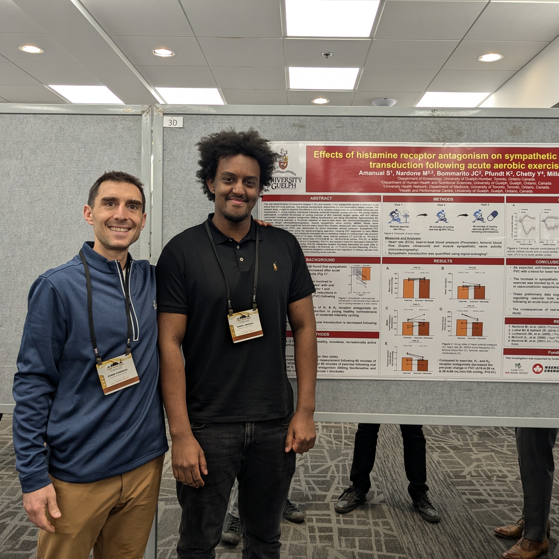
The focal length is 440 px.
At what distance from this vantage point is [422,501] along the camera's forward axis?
2270mm

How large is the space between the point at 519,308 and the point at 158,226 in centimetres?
127

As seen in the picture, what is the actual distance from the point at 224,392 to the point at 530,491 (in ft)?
4.96

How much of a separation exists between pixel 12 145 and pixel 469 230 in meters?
1.60

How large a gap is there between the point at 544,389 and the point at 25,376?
1602 mm

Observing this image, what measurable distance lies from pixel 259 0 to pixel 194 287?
128 inches

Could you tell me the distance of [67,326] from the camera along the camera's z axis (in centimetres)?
109

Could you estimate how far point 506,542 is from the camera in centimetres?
204

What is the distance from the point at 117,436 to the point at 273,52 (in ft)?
14.4

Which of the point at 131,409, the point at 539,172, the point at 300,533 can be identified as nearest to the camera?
the point at 131,409

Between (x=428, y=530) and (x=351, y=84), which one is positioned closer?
(x=428, y=530)

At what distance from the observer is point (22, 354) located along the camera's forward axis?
3.49 feet

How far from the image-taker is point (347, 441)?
10.5ft

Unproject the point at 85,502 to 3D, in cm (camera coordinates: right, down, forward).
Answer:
(-48, 55, 109)

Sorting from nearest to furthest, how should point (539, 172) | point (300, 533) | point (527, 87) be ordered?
point (539, 172) → point (300, 533) → point (527, 87)

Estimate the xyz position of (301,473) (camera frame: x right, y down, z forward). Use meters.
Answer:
(0.14, 1.19, 2.71)

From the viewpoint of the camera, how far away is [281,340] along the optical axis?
1.31 metres

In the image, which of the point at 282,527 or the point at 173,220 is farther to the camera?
the point at 282,527

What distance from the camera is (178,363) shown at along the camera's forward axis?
1.21m

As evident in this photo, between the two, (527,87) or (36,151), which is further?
(527,87)

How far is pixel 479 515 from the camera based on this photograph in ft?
7.43

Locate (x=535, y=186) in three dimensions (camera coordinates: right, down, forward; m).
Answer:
(0.88, -0.32, 1.51)

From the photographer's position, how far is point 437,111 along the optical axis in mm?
1501
